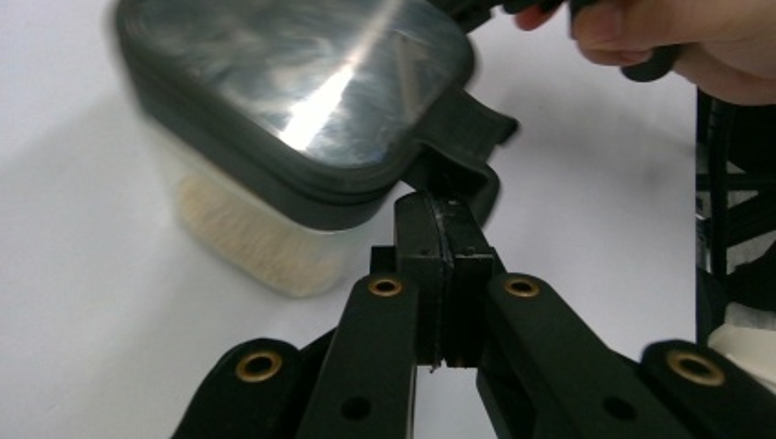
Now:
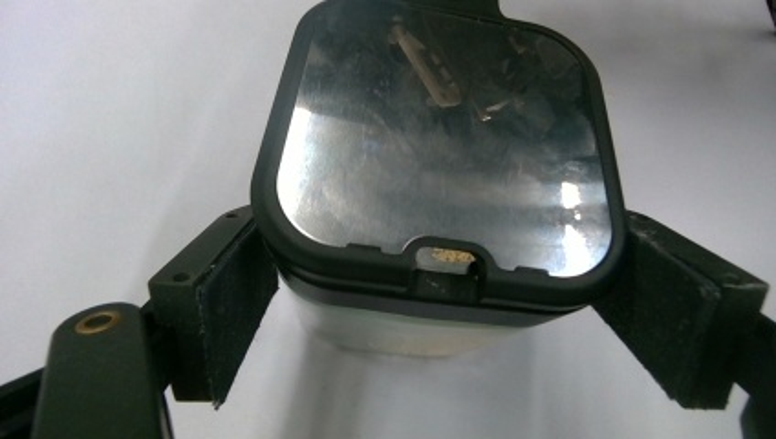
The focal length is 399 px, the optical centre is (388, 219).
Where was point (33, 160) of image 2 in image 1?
out of view
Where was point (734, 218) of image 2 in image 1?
[608, 230]
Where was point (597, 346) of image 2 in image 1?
hidden
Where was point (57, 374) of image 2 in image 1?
on the gripper
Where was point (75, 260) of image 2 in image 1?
[35, 51]
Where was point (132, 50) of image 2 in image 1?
out of view
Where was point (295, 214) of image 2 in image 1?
out of view
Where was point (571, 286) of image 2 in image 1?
moved
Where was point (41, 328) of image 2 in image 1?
out of view
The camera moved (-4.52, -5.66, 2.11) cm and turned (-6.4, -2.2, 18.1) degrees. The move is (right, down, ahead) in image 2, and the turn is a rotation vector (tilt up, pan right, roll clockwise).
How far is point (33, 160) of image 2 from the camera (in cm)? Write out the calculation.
Same point in image 1: out of view, so can't triangulate
Depth by eye ~ 16.3 cm
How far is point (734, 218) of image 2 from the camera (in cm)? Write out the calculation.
Same point in image 1: (608, 230)
Lens distortion: small
With the camera's turn undone = (608, 230) rotated by (6.4, 2.2, -18.1) degrees = (616, 112)
Shift in x = 616 - 734 = -118 px
Pixels from centre = 616 - 388 = 228 px
Depth = (focal length * move right - pixels from centre * move ahead) / shift = (399 * (-4.52) - 228 * 2.11) / (-118) = (-1803.48 - 481.08) / (-118) = -2284.56 / (-118) = 19.4 cm
